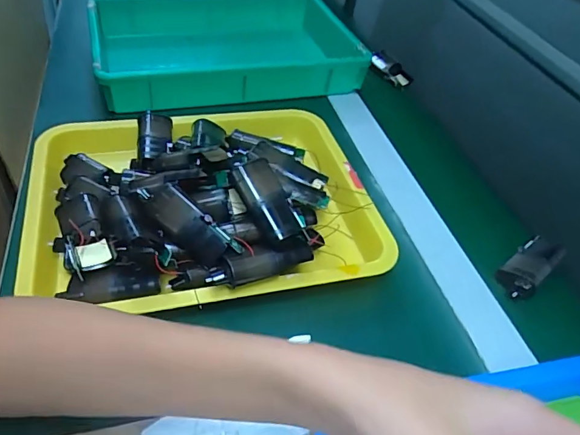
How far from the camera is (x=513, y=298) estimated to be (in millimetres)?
452

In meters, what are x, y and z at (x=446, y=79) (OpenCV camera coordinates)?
(0.433, -0.384, 1.296)

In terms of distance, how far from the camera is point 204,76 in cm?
57.1

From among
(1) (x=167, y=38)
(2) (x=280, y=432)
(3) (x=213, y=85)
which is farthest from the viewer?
(1) (x=167, y=38)

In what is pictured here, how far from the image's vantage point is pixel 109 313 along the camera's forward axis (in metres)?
0.264

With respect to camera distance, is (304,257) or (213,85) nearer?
(304,257)

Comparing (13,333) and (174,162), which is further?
(174,162)

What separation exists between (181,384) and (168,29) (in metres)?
0.690

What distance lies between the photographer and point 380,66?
0.762 meters

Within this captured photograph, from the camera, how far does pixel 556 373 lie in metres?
0.364

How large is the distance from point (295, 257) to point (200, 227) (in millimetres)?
85

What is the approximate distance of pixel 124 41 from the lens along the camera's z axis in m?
0.741

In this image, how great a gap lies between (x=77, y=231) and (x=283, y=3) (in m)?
0.551

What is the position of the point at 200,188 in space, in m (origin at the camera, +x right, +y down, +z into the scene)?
(-0.085, -0.027, 0.422)

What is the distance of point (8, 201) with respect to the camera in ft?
1.573

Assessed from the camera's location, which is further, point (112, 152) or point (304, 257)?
point (112, 152)

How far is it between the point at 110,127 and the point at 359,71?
13.88 inches

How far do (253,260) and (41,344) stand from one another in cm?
17.2

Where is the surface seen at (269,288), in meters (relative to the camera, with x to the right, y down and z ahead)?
(-0.018, 0.060, 0.381)

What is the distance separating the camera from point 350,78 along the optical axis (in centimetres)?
65.5

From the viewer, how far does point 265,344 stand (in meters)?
0.229

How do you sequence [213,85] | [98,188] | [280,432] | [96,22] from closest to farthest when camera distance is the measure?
[280,432], [98,188], [213,85], [96,22]

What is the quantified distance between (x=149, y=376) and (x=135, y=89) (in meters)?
0.428
